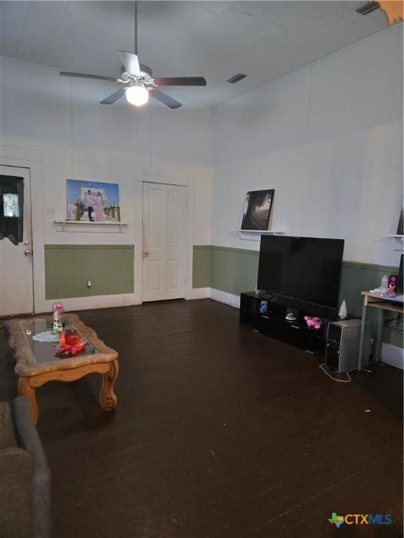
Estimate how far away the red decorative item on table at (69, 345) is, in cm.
261.5
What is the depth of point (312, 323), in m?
3.920
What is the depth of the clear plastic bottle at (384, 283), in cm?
327.9
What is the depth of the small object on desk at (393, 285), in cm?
322.9
